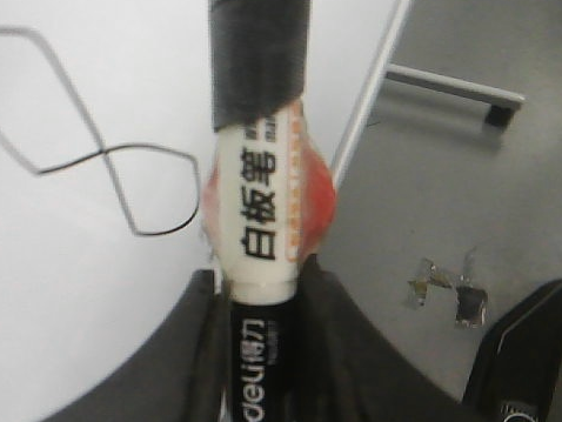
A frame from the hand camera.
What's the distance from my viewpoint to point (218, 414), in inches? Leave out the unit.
3.6

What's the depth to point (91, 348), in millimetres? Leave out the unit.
330

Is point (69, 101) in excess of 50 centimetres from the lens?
no

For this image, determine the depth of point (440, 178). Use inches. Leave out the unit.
49.0

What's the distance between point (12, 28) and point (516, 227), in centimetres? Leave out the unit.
108.5

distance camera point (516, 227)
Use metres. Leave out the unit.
1.177

